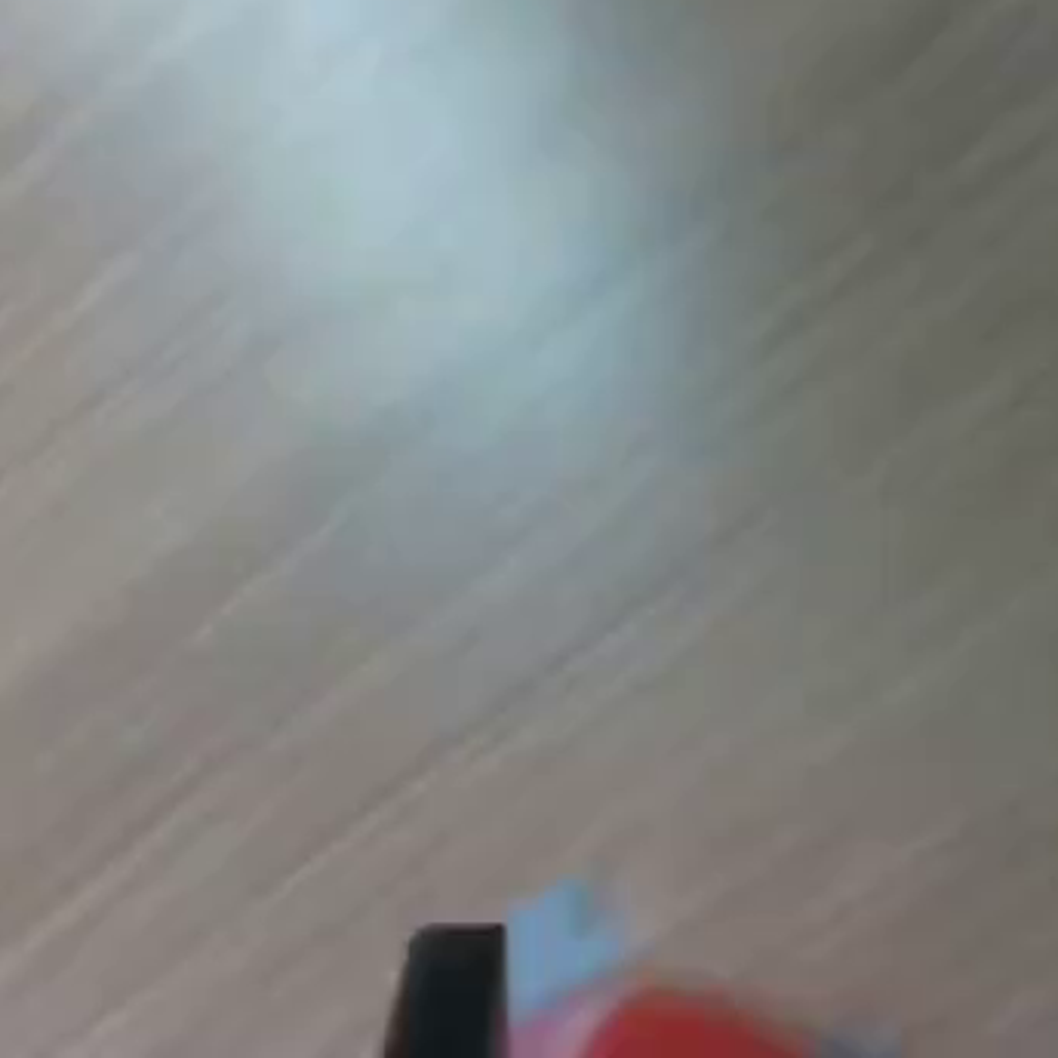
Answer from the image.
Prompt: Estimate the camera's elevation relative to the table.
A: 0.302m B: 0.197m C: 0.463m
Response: A

